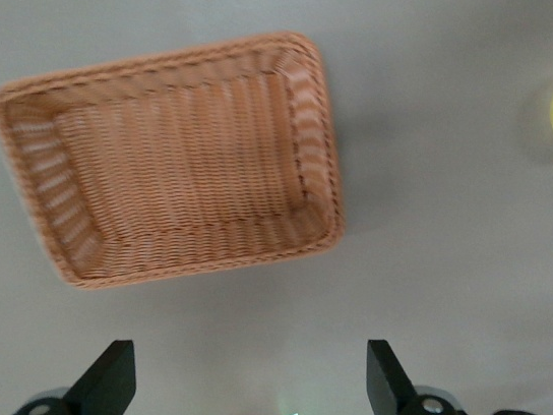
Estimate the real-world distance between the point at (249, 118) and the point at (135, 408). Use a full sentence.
The segment joining the point at (249, 118) and the point at (135, 408) has a length of 48.2 cm.
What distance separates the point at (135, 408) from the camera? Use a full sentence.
The camera sees the point at (135, 408) at a depth of 61.4 cm.
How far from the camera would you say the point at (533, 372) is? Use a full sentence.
Seen from the camera, the point at (533, 372) lies at a depth of 60.5 cm.
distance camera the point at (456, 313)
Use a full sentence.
The z-distance from the camera to the point at (456, 313) is 56.3 cm.
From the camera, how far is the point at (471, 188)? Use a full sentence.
The camera sees the point at (471, 188) at a depth of 49.6 cm.
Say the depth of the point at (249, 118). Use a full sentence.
From the viewpoint of this photo, the point at (249, 118) is 45.7 cm away.
